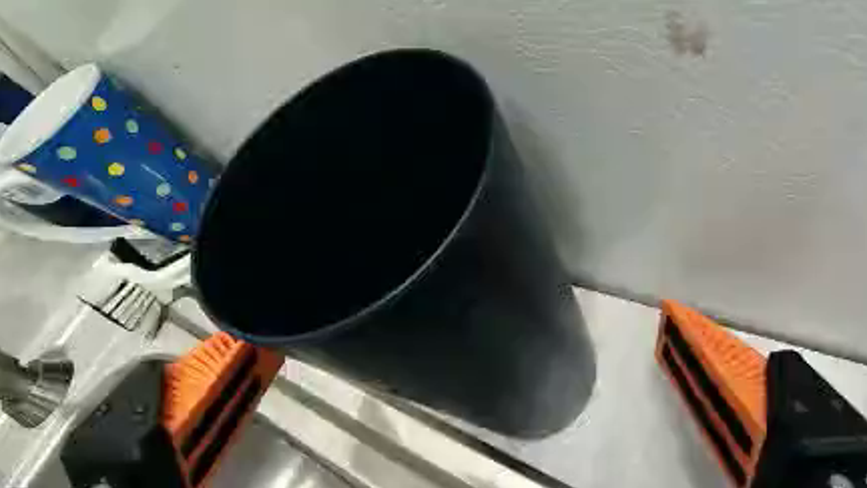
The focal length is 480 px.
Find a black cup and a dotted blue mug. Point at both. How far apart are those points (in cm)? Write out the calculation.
Black cup: pixel (372, 241), depth: about 18.3 cm
Dotted blue mug: pixel (87, 137), depth: about 31.3 cm
Offset across the image: about 22.1 cm
Depth offset = 31.3 - 18.3 = 13.0 cm
Total distance = sqrt(offset across the image^2 + depth offset^2) = sqrt(22.1^2 + 13.0^2) = 25.6 cm
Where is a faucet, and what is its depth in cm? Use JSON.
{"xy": [29, 392], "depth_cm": 36.3}
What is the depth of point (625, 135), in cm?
14.8
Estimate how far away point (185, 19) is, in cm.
22.0
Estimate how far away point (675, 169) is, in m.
0.150
